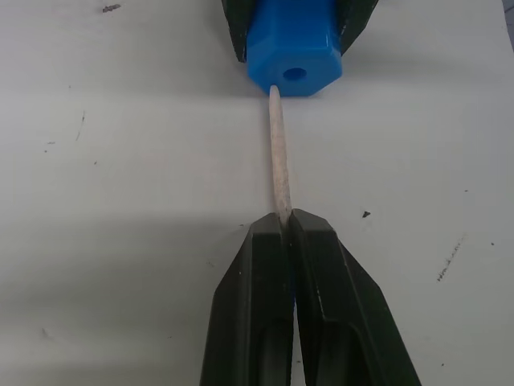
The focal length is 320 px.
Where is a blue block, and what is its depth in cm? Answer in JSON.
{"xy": [293, 48], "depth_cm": 9.4}
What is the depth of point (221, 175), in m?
0.109
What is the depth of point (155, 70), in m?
0.118
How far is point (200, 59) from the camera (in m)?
0.120
